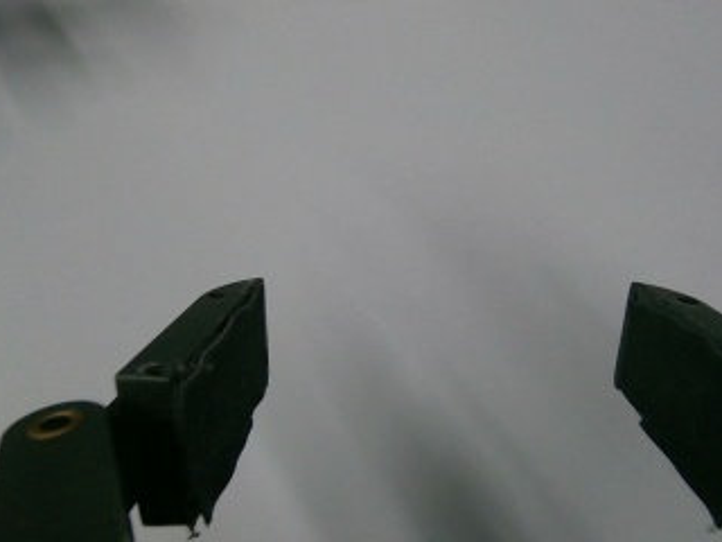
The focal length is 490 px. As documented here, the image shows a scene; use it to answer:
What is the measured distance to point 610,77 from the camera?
8.19 inches

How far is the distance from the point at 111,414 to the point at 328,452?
8.3 centimetres

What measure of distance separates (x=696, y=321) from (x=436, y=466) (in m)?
0.081

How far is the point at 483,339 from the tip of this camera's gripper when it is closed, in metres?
0.047

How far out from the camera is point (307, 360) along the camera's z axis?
0.518ft

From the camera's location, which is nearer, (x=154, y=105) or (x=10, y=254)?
(x=10, y=254)

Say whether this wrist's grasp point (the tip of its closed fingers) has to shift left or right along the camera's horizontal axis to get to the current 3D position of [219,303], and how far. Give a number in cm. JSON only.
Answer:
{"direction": "left", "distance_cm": 4.1}

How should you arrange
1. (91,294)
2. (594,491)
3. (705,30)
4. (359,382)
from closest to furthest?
(594,491), (359,382), (91,294), (705,30)

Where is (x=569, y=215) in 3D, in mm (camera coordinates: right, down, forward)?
(75, -20, 171)

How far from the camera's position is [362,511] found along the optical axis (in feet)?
0.427

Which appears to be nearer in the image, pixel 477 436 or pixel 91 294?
pixel 477 436

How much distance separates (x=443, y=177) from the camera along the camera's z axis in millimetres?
192

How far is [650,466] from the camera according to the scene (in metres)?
0.123

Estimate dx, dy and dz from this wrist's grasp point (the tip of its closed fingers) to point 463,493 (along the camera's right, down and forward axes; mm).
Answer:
(11, 52, 16)

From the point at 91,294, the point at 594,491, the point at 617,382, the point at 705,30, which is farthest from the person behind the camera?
the point at 705,30

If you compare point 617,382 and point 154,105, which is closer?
point 617,382

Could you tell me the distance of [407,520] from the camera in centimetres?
12.7

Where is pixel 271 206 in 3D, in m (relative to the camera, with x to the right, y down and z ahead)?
(-0.035, -0.026, 0.199)

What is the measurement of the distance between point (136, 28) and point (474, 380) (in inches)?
11.34

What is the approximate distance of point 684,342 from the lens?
2.93 inches

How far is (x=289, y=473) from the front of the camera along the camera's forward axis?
0.139 metres

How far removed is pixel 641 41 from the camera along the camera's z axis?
8.61 inches

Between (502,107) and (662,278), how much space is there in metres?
0.100

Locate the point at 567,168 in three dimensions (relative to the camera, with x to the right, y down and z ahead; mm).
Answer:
(80, -40, 184)

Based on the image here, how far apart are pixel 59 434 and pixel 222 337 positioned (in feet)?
0.077

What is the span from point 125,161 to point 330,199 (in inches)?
4.06

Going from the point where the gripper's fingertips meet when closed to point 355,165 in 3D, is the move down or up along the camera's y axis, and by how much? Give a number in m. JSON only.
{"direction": "up", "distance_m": 0.050}
